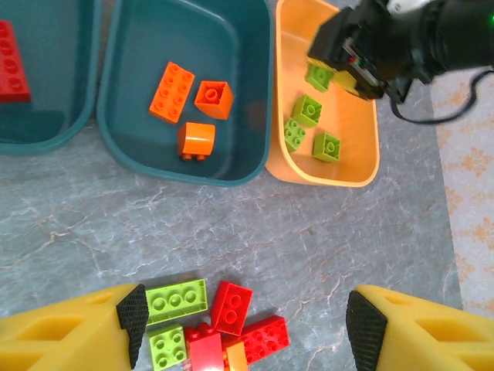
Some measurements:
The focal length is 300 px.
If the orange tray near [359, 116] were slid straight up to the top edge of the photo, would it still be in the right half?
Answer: yes
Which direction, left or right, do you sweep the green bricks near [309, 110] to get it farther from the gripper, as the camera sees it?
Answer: right
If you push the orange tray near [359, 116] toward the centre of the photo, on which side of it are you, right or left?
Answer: right
